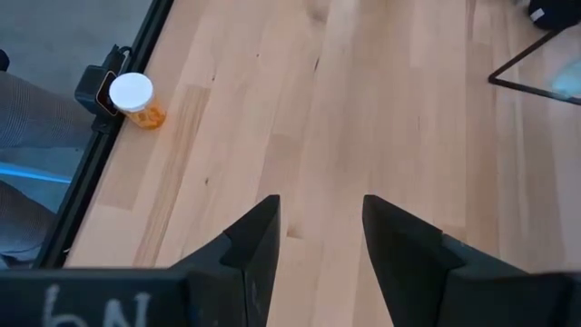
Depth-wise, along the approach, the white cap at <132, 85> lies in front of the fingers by 9.5 in.
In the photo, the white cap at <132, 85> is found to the left of the gripper.
